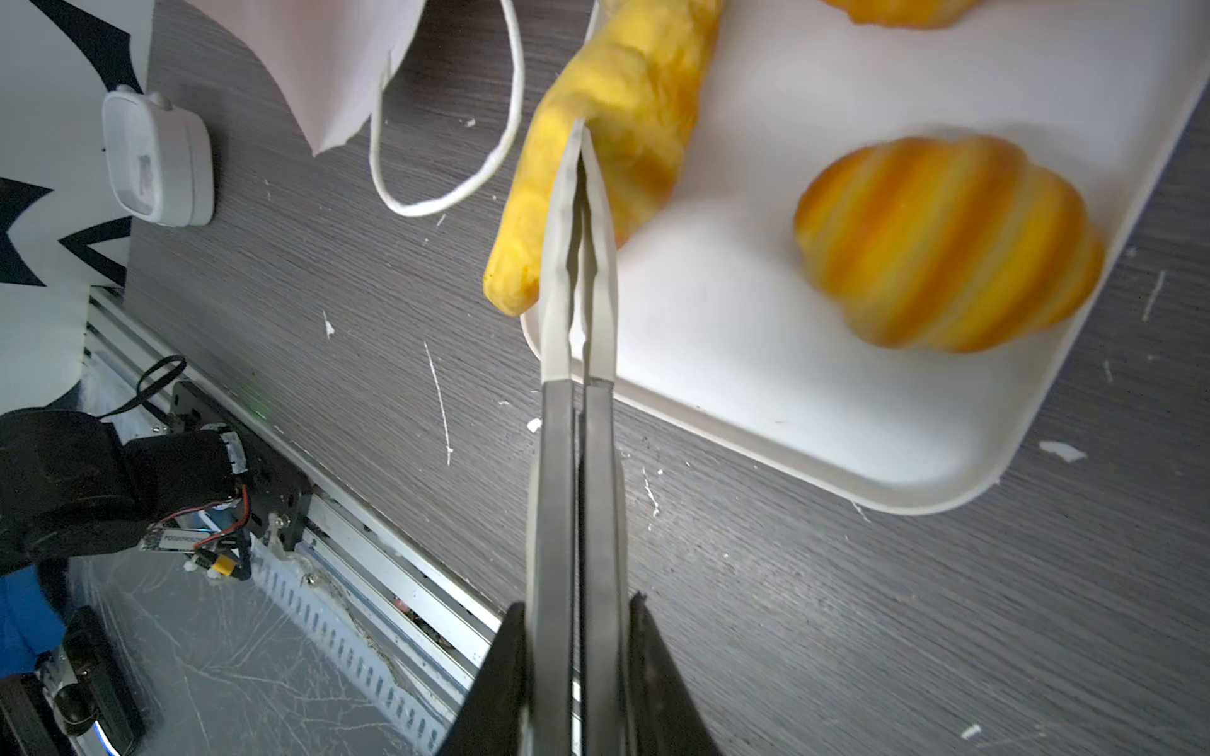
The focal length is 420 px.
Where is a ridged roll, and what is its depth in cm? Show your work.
Location: (949, 241)
Edges: (914, 137), (985, 349)
Span in pixels = sqrt((985 - 914)^2 + (349 - 137)^2) = 224 px
True span: about 7.2 cm
Depth = focal length * true span / span in pixels = 420 * 7.2 / 224 = 13.5 cm
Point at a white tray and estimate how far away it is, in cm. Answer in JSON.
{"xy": [785, 392], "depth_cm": 19.5}
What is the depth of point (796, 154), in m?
0.187
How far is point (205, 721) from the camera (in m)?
0.427
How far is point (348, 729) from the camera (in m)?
0.335
